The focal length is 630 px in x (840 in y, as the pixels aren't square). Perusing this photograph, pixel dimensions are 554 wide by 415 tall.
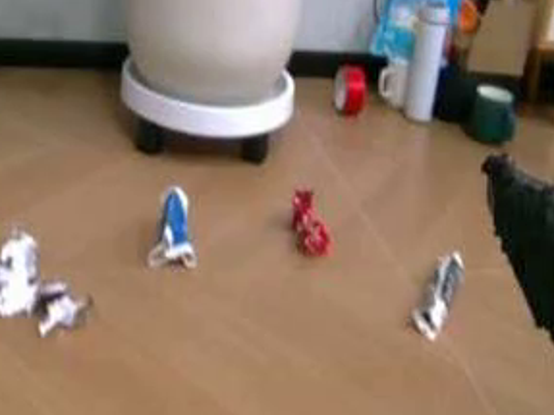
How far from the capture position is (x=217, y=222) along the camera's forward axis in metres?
1.152

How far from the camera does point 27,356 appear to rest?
80.2 centimetres

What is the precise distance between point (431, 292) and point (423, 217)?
0.830 ft

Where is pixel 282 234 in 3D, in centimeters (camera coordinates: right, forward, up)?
(0.6, 115.8, -3.6)

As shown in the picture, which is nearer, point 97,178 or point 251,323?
point 251,323

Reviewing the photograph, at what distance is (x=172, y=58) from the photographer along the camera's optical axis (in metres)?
1.241

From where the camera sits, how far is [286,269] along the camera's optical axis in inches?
42.17

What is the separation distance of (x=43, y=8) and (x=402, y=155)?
97.3 cm

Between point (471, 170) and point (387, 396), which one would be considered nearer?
point (387, 396)

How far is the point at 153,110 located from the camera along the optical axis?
4.186ft

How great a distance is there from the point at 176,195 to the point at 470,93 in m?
0.912

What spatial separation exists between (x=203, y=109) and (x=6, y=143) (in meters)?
0.432

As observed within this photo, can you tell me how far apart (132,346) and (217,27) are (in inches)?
21.50

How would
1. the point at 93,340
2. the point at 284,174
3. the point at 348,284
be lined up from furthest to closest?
the point at 284,174, the point at 348,284, the point at 93,340

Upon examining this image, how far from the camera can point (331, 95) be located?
175.4 centimetres

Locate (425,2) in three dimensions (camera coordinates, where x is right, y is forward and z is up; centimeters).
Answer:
(36.3, 164.6, 38.6)

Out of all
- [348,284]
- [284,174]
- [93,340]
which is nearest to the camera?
[93,340]

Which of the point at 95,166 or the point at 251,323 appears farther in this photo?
the point at 95,166

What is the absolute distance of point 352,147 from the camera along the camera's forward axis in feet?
4.940

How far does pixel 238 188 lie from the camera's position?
4.144 feet

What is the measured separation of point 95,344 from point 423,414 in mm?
440

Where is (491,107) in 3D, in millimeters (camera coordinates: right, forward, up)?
(496, 1598, 181)

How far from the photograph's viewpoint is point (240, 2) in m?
1.206
